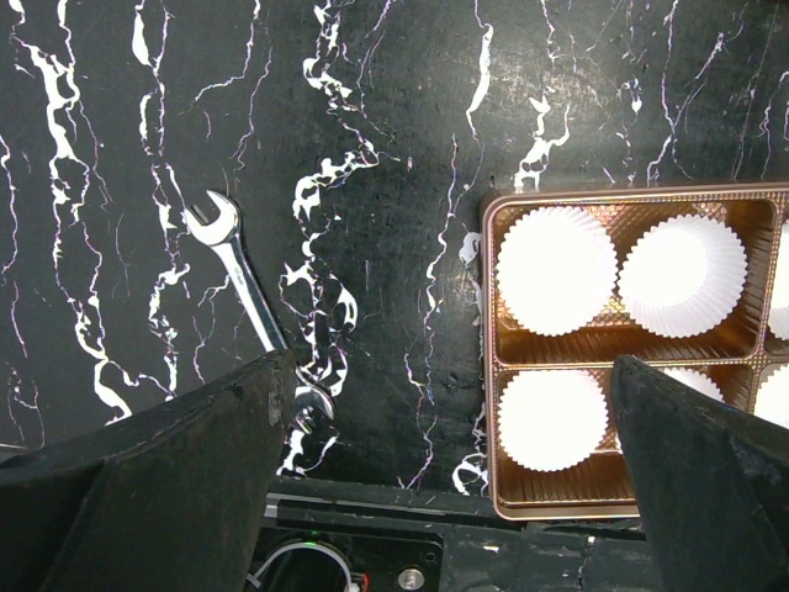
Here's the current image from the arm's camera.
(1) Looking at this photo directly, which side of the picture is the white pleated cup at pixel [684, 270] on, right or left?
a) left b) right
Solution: b)
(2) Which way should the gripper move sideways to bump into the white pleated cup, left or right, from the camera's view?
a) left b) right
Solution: b)
